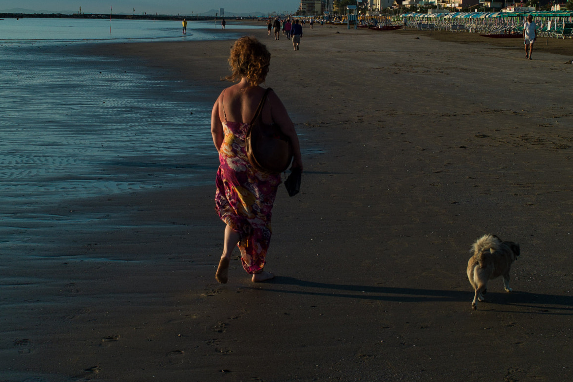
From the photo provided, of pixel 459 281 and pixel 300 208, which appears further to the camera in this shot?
pixel 300 208

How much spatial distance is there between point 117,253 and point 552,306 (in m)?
2.91

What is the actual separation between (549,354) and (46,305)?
273 centimetres

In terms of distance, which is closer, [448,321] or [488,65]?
[448,321]

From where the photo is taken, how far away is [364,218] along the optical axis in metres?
6.26

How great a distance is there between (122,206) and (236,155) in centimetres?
247

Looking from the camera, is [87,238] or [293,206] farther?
[293,206]

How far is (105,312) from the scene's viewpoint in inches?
166

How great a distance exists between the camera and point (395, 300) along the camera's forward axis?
4.45m

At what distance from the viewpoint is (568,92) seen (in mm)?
15900

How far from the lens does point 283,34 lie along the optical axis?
253 feet

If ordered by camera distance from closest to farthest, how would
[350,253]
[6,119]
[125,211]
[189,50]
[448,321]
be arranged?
[448,321], [350,253], [125,211], [6,119], [189,50]

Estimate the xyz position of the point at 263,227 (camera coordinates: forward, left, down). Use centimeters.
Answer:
(467, 14, 23)

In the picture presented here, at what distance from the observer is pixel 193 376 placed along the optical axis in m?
3.43

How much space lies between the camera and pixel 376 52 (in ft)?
110

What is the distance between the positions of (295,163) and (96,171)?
4.20 meters

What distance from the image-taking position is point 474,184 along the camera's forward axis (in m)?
7.47

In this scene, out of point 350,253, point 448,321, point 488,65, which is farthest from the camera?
point 488,65

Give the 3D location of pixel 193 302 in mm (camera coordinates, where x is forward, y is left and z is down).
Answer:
(4410, 542, 648)

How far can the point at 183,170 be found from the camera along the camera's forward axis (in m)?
8.39

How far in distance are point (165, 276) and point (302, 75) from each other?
17.4 meters

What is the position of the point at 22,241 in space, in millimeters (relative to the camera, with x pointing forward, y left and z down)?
(5560, 1939, 374)

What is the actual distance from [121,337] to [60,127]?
27.4 feet
